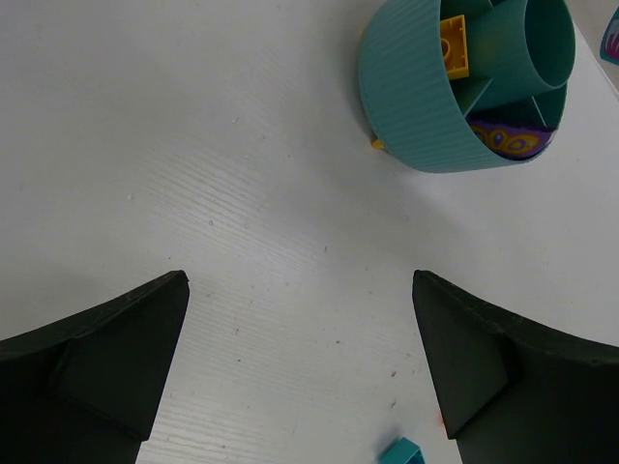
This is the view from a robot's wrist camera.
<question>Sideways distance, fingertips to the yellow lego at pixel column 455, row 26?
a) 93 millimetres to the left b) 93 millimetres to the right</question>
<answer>b)</answer>
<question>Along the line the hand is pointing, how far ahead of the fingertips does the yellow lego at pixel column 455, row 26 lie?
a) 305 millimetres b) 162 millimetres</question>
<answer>b)</answer>
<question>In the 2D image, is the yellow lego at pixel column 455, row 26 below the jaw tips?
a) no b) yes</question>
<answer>a)</answer>
